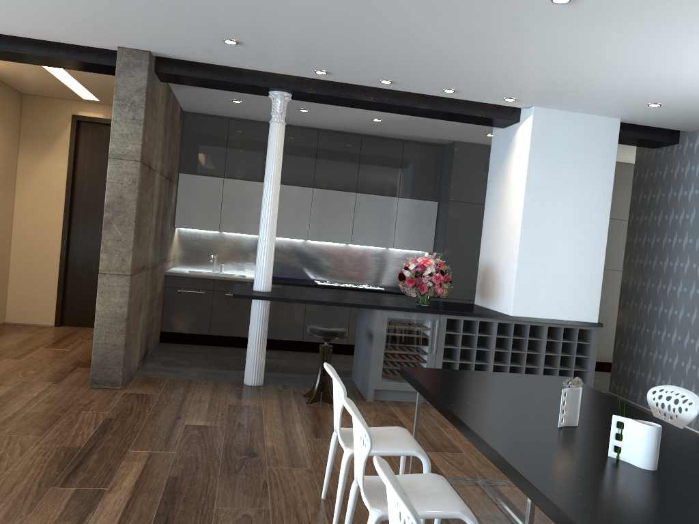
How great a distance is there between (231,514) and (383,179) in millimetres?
5845

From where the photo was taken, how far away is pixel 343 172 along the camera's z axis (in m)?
8.31

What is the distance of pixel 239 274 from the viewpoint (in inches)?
328

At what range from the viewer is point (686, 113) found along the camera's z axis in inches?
221

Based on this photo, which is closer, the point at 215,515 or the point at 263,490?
the point at 215,515

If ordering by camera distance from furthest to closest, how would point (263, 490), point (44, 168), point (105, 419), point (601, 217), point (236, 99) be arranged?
point (44, 168), point (236, 99), point (601, 217), point (105, 419), point (263, 490)

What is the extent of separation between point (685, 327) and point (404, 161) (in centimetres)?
406

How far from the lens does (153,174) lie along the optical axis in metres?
6.07

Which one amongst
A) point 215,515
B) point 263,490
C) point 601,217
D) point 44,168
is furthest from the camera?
point 44,168

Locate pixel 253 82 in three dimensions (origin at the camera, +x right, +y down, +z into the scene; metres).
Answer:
(-0.91, -1.69, 5.72)

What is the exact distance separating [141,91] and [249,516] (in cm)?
374

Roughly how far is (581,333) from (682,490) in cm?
435

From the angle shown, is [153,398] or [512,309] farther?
[512,309]

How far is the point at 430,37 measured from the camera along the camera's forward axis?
4263 mm

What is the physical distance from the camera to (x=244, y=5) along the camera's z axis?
13.1ft

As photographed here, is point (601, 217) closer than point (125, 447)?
No

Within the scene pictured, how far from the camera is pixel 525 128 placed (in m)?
6.02

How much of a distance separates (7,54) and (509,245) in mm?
5058

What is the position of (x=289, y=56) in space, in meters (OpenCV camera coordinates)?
(-0.50, -1.71, 5.03)

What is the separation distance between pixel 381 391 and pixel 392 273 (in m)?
3.18

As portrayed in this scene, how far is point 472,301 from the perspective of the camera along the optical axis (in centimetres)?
827

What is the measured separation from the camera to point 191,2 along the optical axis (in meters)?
4.03

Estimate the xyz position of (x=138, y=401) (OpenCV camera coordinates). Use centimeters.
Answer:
(-177, 117, 509)
